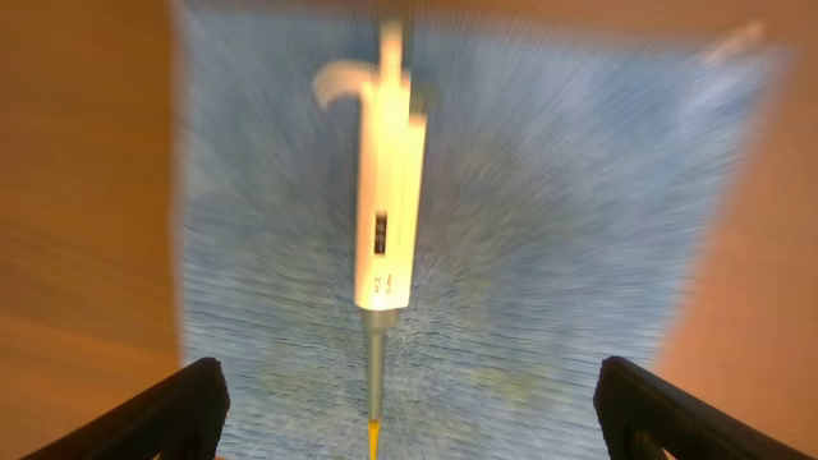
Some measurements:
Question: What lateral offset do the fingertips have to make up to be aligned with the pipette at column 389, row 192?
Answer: left: 0.6 in

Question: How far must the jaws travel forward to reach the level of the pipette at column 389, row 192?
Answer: 5.6 in

